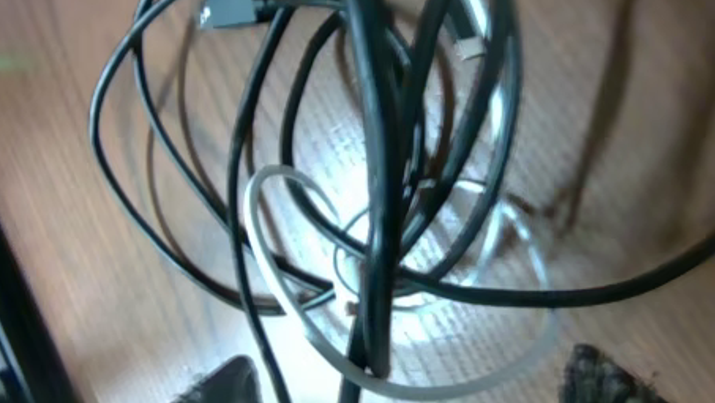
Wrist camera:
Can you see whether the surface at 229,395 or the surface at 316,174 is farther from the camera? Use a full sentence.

As for the surface at 229,395 and the surface at 316,174, the farther away is the surface at 316,174.

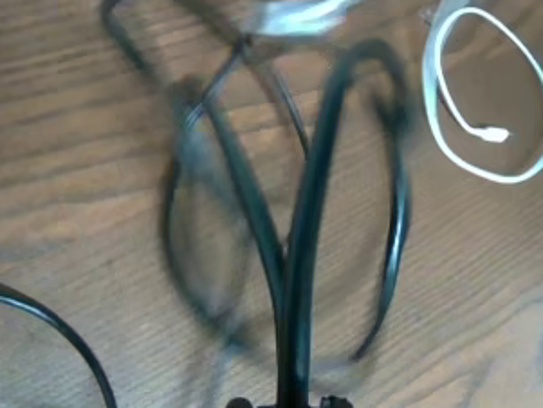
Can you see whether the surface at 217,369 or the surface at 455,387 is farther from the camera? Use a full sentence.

As for the surface at 217,369 and the surface at 455,387, the farther away is the surface at 455,387.

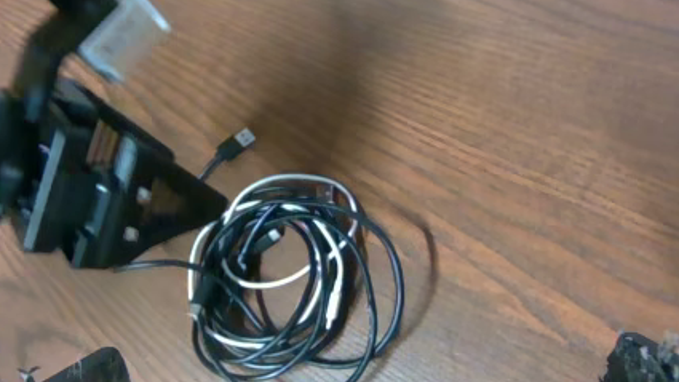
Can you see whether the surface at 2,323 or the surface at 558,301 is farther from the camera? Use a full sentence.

As for the surface at 2,323 and the surface at 558,301, the farther away is the surface at 2,323.

